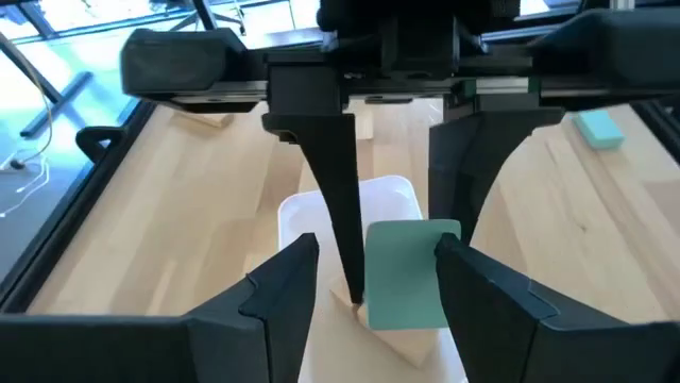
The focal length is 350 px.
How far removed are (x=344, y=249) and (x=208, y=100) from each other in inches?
3.11

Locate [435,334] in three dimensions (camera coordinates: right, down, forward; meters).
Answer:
(0.073, 0.110, 0.271)

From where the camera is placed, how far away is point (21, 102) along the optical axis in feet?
8.453

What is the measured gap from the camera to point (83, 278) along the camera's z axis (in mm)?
394

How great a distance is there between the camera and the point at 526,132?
4.92 inches

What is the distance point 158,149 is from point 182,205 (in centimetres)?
14.9

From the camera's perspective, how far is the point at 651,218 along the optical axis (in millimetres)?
341

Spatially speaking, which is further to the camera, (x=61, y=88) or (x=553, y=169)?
(x=61, y=88)

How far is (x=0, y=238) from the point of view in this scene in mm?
1668

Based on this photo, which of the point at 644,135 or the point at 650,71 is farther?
the point at 644,135

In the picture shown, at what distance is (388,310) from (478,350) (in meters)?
0.047

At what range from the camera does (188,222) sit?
428 millimetres

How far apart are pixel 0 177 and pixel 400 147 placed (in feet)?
8.584

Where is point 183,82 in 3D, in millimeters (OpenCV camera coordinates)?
(-50, -36, 108)

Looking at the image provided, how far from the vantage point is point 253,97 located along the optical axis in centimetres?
13.1

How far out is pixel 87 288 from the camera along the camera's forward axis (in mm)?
384

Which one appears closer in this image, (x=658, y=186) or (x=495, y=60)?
(x=495, y=60)

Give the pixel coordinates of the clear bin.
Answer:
(292, 213)
